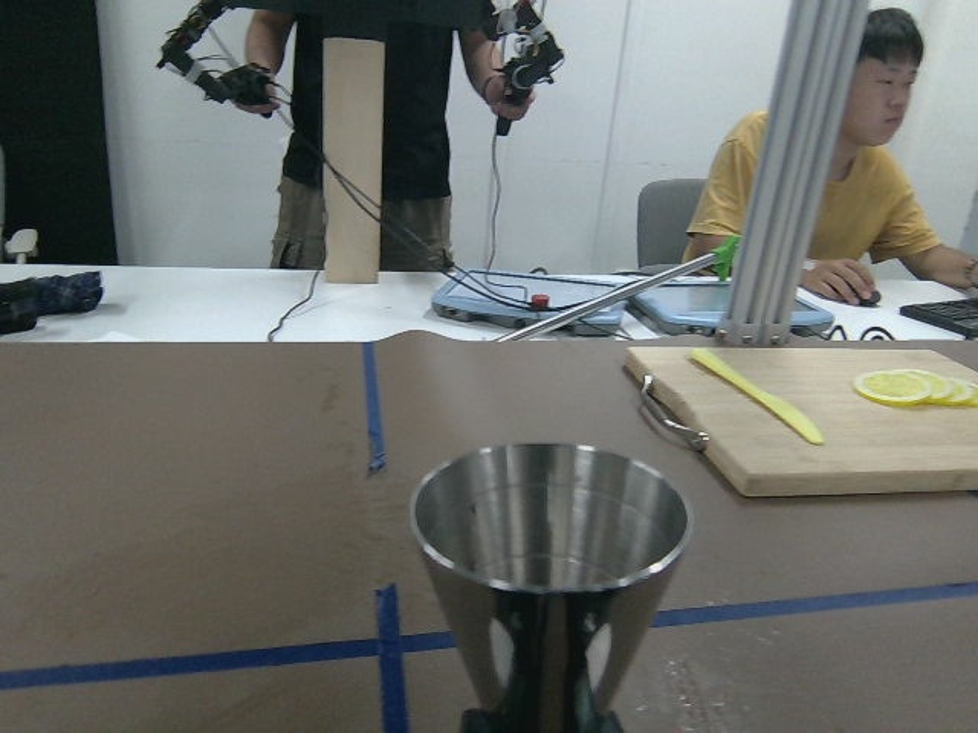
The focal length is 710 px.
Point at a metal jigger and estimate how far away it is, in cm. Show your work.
Pixel: (524, 614)
Edge pixels: (434, 588), (663, 588)
Span in the image = 663 - 434 = 229 px
True span ≈ 5.8 cm
Distance = focal length · true span / span in the image = 710 · 5.8 / 229 = 18.0 cm
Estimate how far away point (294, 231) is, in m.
1.465
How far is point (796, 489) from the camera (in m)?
0.453
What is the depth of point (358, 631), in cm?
32.1
